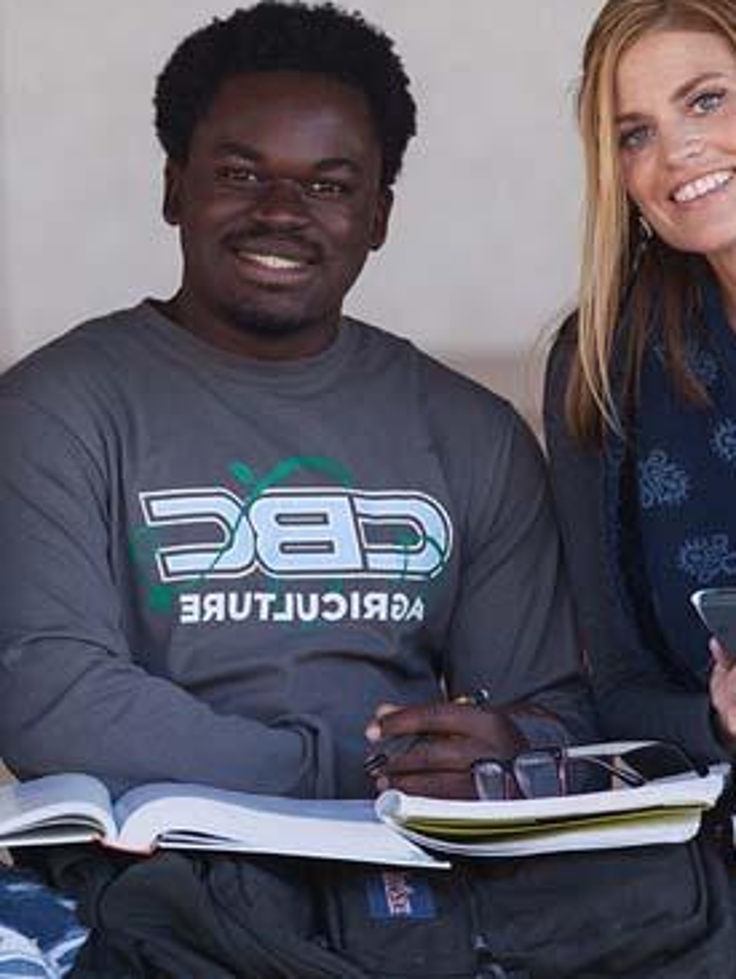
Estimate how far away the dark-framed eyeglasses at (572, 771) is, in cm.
457.0
